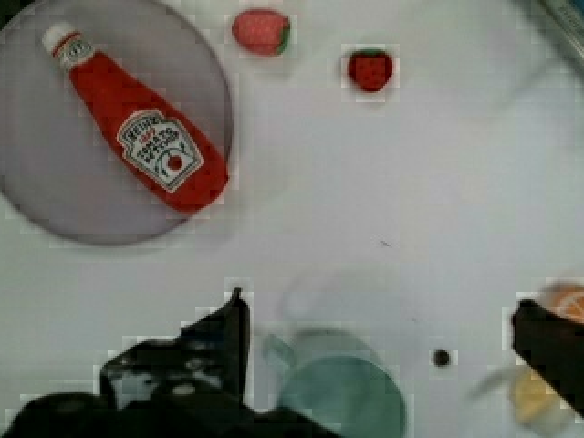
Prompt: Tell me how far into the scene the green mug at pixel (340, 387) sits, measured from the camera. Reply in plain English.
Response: I'd estimate 52.7 centimetres.

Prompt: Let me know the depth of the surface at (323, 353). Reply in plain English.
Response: Somewhere near 53.1 centimetres.

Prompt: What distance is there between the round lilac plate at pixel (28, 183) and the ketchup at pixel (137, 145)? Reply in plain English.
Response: The distance is about 13.4 centimetres.

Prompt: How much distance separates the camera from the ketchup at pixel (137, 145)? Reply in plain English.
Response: Depth: 46.7 centimetres.

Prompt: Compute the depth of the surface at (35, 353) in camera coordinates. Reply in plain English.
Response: The camera is 53.5 centimetres from the surface at (35, 353).

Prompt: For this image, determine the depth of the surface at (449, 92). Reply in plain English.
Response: The surface at (449, 92) sits about 56.6 centimetres away.

